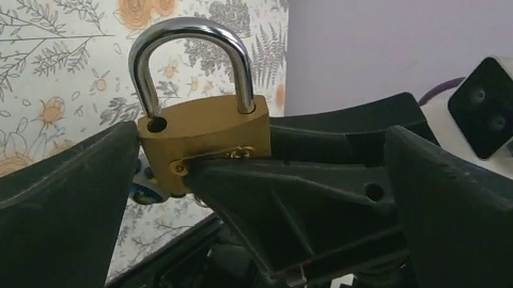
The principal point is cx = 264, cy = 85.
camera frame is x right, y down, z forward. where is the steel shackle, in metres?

-0.026, -0.017, 0.126

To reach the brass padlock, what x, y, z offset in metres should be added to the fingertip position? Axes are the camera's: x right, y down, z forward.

-0.012, -0.003, 0.000

